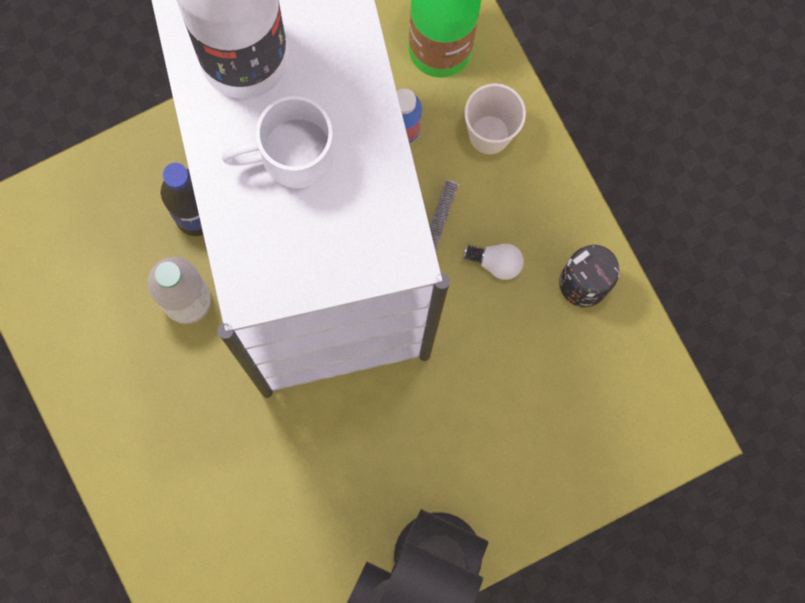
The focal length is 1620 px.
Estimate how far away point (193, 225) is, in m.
2.11
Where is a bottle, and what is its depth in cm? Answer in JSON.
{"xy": [181, 199], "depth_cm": 200.7}
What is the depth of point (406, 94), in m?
2.07
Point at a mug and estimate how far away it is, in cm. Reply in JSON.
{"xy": [289, 143], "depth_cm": 158.5}
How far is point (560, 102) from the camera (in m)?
2.91
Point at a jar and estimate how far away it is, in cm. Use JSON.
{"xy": [589, 275], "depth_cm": 205.8}
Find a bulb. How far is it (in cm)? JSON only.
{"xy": [497, 259], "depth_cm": 213.3}
